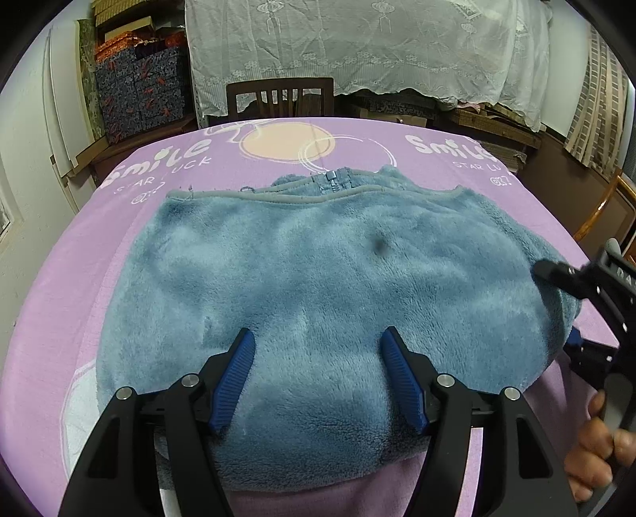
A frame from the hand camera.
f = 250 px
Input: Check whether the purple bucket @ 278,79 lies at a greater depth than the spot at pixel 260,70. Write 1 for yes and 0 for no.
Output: not found
Input: Check: the spot at pixel 415,449 nearer than 43 millimeters to camera? Write 1 for yes and 0 for no.
Output: 0
Input: How far is the spot at pixel 127,246 from where the picture was taken in millimetres?
Output: 201
